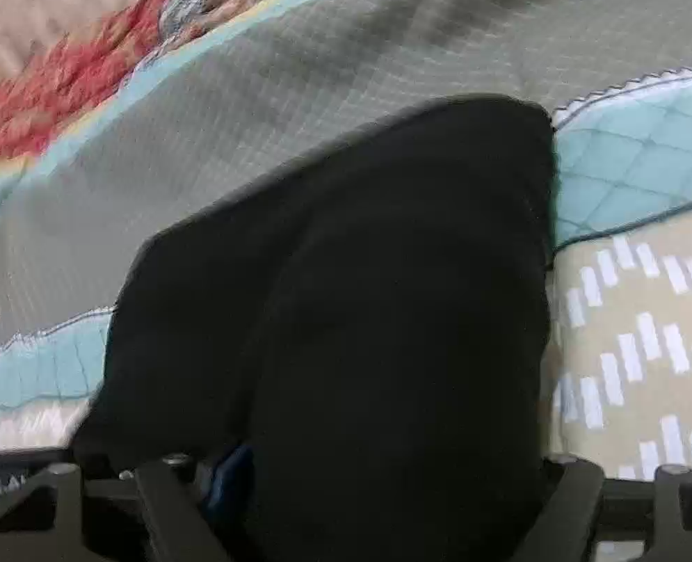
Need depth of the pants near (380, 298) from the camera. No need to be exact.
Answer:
11cm.
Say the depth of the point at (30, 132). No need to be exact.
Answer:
75cm.
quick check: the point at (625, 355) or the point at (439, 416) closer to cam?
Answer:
The point at (439, 416).
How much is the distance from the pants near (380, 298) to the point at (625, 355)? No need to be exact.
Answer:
8cm.
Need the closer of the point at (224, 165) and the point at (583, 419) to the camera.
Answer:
The point at (583, 419).
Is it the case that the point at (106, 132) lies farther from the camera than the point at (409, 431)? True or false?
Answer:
True.
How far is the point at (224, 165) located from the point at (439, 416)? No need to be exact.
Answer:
38cm.
